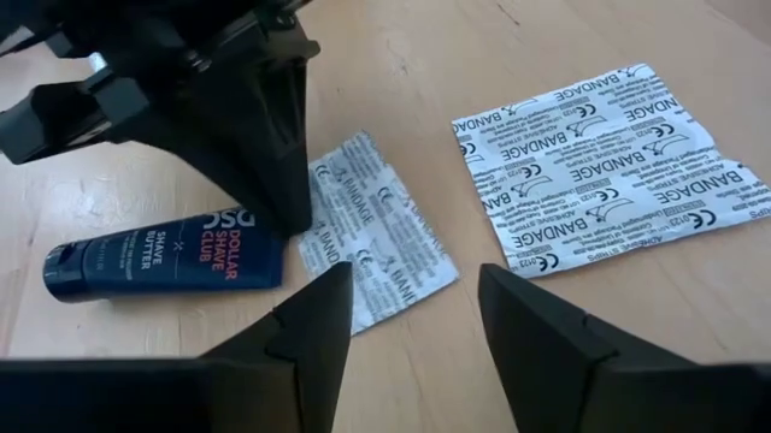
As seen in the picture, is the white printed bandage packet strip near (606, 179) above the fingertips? yes
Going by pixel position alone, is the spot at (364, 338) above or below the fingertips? below
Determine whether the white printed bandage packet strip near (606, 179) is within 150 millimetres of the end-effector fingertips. yes
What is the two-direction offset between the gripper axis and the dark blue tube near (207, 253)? left: 88 millimetres, then down: 21 millimetres
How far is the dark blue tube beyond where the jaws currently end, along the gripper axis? 59 millimetres
